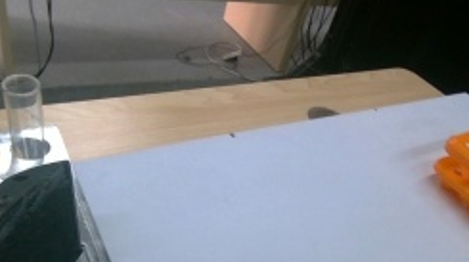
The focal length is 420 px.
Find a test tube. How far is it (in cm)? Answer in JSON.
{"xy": [22, 85], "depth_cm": 18.2}
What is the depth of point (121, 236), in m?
0.26
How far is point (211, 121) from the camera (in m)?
0.42
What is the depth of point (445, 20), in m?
1.24
